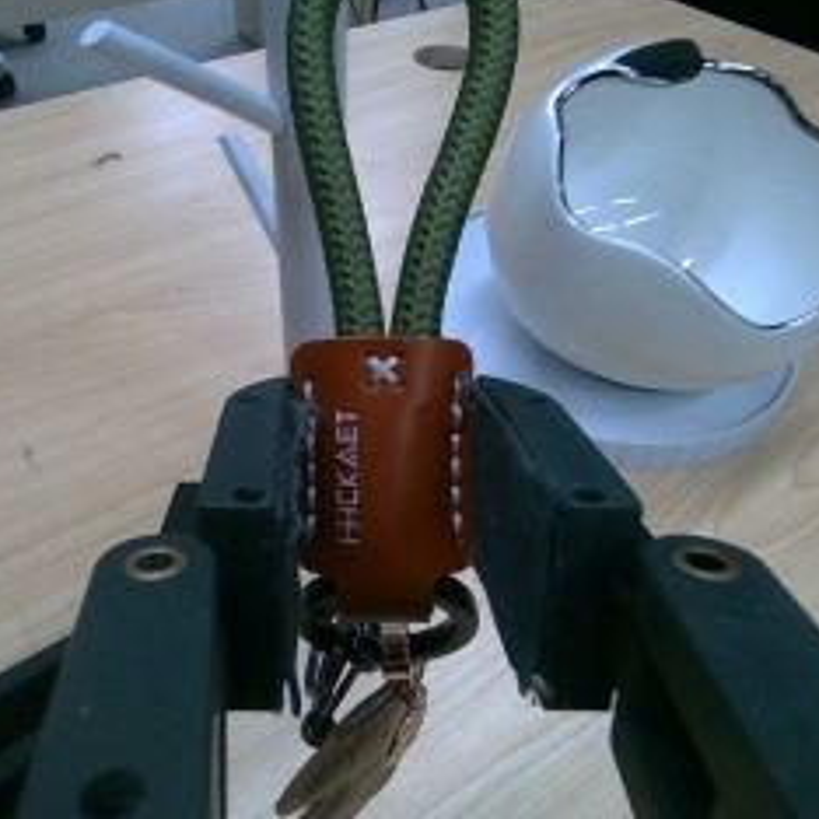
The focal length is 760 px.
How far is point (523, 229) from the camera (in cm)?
26.0
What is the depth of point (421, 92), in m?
0.514
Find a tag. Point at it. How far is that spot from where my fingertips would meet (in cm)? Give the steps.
Where the fingertips would meet: pixel (373, 449), depth ~ 11.4 cm
Tag: pixel (383, 386), depth ~ 9.6 cm
Ahead = object depth - fingertip depth = 9.6 - 11.4 = -1.8 cm
Right of the fingertips ~ 0.0 cm
Down from the fingertips ~ -0.9 cm
Distance = sqrt(ahead**2 + right**2 + down**2) = sqrt((-1.8)**2 + 0.0**2 + (-0.9)**2) = 2.0 cm
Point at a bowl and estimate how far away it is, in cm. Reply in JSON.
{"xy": [687, 232], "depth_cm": 31.6}
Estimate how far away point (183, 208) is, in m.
0.408
